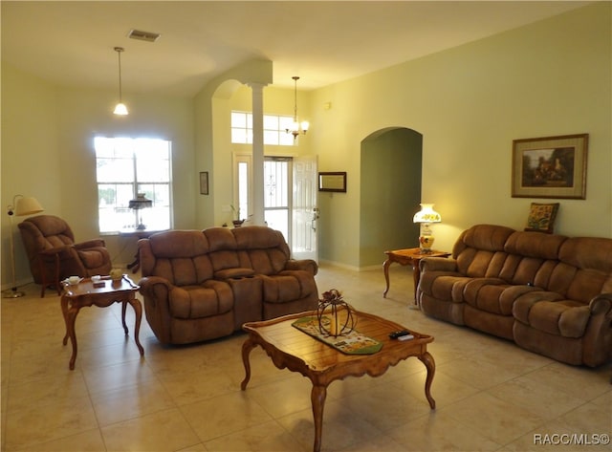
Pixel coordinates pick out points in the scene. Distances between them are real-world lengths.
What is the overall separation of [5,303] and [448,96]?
20.3ft

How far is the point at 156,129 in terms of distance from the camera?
799 cm

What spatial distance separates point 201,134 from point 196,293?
15.0 ft

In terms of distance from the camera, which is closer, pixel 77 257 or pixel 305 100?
pixel 77 257

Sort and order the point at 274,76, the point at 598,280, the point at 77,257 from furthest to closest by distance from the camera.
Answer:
the point at 274,76
the point at 77,257
the point at 598,280

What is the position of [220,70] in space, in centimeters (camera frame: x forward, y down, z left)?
(659, -231, 127)

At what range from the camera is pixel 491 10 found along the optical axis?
14.4 ft

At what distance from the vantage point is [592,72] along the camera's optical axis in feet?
14.1

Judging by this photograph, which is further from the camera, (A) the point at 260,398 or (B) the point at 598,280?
(B) the point at 598,280

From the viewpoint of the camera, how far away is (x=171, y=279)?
443cm

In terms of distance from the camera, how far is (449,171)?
19.1ft

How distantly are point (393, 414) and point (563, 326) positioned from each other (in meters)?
1.70

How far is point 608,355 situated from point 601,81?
253 cm

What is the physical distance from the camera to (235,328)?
14.3 feet

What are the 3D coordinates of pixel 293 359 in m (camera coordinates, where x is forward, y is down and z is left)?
(2.68, 0.80, 0.08)

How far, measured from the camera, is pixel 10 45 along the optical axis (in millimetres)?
5254

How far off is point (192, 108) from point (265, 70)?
8.97 feet

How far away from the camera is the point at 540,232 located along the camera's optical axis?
4.65 m

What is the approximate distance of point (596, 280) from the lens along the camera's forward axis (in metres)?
3.92

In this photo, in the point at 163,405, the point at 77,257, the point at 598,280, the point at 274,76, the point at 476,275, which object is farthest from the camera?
the point at 274,76

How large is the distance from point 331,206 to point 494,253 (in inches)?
142

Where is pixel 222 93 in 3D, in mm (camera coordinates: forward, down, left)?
(7203, -2150, 1353)

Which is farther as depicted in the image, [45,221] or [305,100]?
[305,100]
